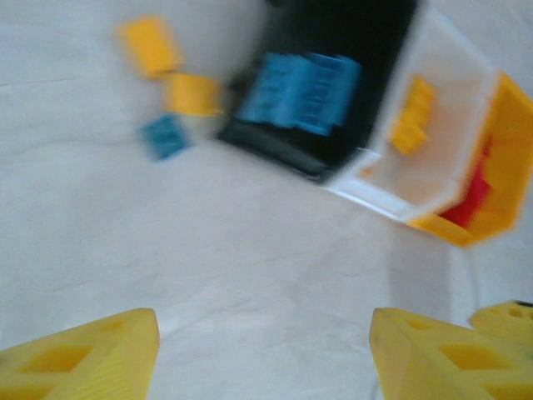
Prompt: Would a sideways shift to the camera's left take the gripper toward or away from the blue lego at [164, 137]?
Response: toward

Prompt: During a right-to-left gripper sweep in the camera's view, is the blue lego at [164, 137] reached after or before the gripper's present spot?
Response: after

